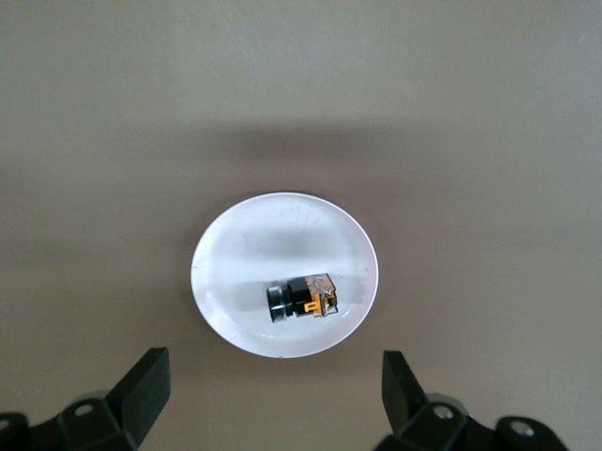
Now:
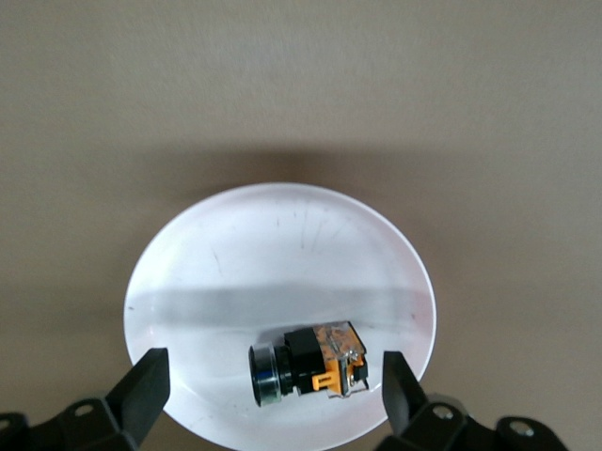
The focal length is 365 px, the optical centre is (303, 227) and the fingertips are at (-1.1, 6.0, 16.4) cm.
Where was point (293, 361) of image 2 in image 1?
[293, 295]
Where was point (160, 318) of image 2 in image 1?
[211, 273]
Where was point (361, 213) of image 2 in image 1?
[332, 208]
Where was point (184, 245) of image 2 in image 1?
[225, 229]
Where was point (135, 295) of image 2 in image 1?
[197, 259]
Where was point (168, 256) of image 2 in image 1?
[215, 236]
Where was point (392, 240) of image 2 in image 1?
[352, 224]
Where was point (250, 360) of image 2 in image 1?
[267, 296]
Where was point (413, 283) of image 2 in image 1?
[366, 250]
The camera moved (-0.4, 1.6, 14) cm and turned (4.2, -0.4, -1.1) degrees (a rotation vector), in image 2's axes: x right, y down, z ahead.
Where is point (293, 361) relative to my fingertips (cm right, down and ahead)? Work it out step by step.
In image 1: (293, 295)
Lens distortion: small
With the camera's turn undone = (293, 295) rotated by (-4.2, 0.4, 1.1) degrees = (294, 323)
Shift in y = 323 - 361 = -38 px
Pixels from centre = 323 - 227 = 96 px
Depth = (focal length · move down - pixels from centre · move ahead) / shift = (365 · 1.6 - 96 · 14) / (-38) = (584 - 1344) / (-38) = -760 / (-38) = 20.0 cm
Right of the camera = (x - centre x) · depth / focal length = (293 - 303) · 20.0 / 365 = -0.5 cm
Down from the camera = (y - centre y) · depth / focal length = (361 - 227) · 20.0 / 365 = 7.3 cm
From the fingertips = (right, down, depth) - fingertips = (-0.5, 7.3, 20.0) - (-1.1, 6.0, 16.4) = (0.6, 1.3, 3.6) cm
Between the fingers? no
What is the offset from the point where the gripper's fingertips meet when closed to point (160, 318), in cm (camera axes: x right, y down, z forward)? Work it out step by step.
In image 1: (211, 273)
Lens distortion: small
With the camera's turn undone = (211, 273) rotated by (-4.2, 0.4, 1.1) degrees = (211, 299)
Shift in x = 211 - 160 = 51 px
Pixels from centre = 211 - 303 = -92 px
Depth = (focal length · move right - pixels from centre · move ahead) / shift = (365 · (-0.4) - (-92) · 14) / 51 = (-146 - (-1288)) / 51 = 1142 / 51 = 22.4 cm
Right of the camera = (x - centre x) · depth / focal length = (160 - 303) · 22.4 / 365 = -8.8 cm
Down from the camera = (y - centre y) · depth / focal length = (318 - 227) · 22.4 / 365 = 5.6 cm
From the fingertips = (right, down, depth) - fingertips = (-8.8, 5.6, 22.4) - (-1.1, 6.0, 16.4) = (-7.7, -0.4, 6.0) cm
Between the fingers? no
